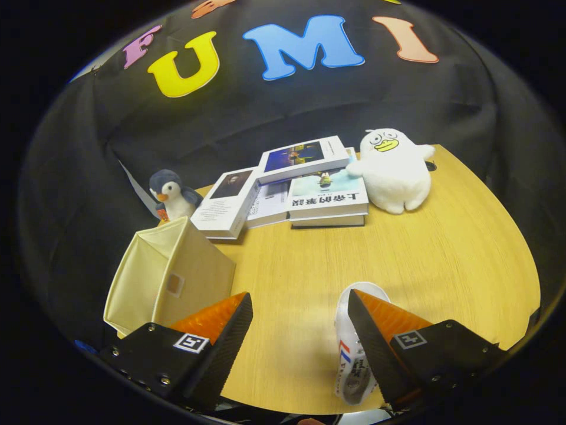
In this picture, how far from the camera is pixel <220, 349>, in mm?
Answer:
68 millimeters
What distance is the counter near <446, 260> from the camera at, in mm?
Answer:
246 millimeters
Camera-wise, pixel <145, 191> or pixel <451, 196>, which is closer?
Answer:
pixel <451, 196>
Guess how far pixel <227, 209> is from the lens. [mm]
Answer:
474 millimeters
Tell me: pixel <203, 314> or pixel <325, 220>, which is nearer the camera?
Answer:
pixel <203, 314>
